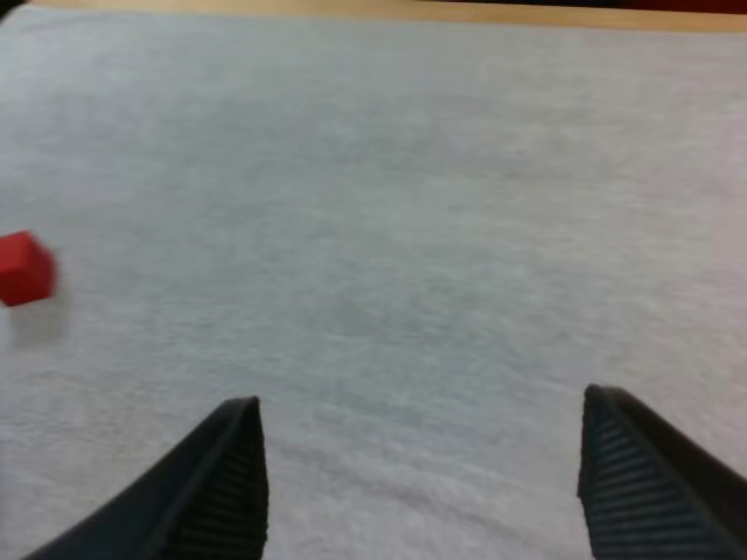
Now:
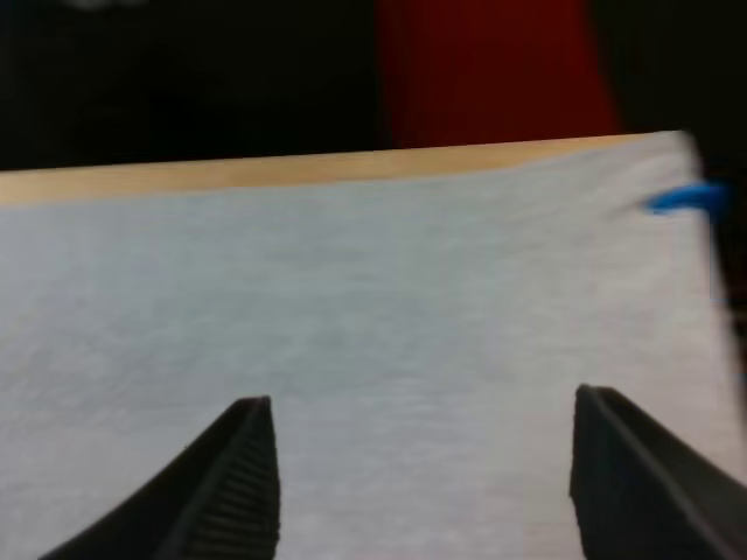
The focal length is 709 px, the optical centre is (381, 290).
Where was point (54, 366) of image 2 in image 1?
[306, 131]
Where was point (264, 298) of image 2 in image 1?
[488, 102]
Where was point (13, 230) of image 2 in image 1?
[288, 35]
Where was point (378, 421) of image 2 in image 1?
[575, 203]
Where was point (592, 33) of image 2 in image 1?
out of view
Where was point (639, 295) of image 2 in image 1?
out of view
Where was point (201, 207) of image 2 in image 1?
[445, 32]
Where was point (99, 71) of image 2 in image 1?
out of view
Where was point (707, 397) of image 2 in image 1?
out of view
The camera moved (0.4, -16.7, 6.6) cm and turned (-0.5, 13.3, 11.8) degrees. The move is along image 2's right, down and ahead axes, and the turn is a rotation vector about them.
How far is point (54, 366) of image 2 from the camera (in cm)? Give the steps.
Same point in image 1: (306, 131)
Lens distortion: small
With the camera's turn undone = (306, 131) rotated by (0.5, -13.3, -11.8) degrees = (99, 152)
Disparity in y = 152 − 366 = -214 px
Pixels from centre = 152 − 290 = -138 px
Depth = (focal length × move down − pixels from centre × move ahead) / disparity = (709 × (-16.7) − (-138) × 6.6) / (-214) = (-11840.3 − (-910.8)) / (-214) = -10929.5 / (-214) = 51.1 cm
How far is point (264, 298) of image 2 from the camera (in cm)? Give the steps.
Same point in image 1: (488, 102)
Lens distortion: small
With the camera's turn undone = (488, 102) rotated by (0.5, -13.3, -11.8) degrees = (282, 95)
Disparity in y = 95 − 298 = -203 px
Pixels from centre = 95 − 290 = -195 px
Depth = (focal length × move down − pixels from centre × move ahead) / disparity = (709 × (-16.7) − (-195) × 6.6) / (-203) = (-11840.3 − (-1287)) / (-203) = -10553.3 / (-203) = 52.0 cm
